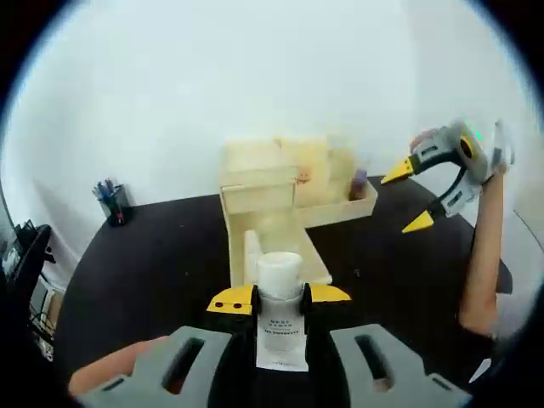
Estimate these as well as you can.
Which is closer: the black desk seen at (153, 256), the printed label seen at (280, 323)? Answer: printed label
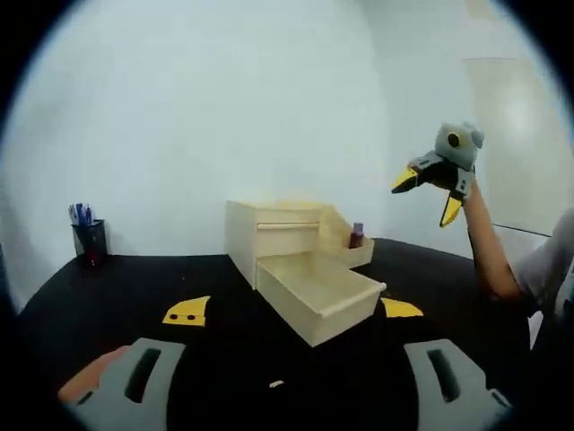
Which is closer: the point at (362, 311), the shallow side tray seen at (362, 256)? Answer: point at (362, 311)
